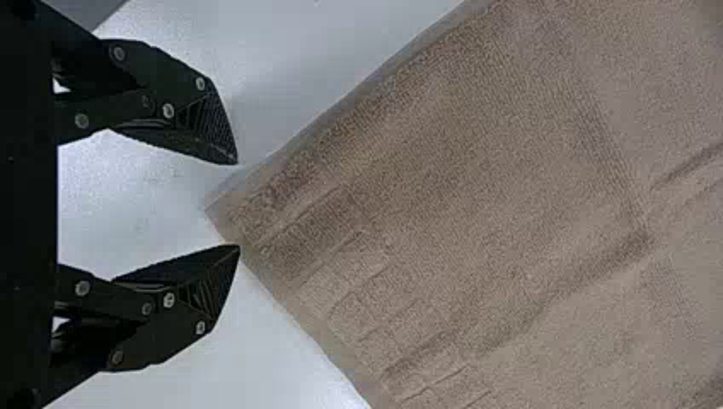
camera range to the spot at pixel (254, 41) ... 0.247 m.
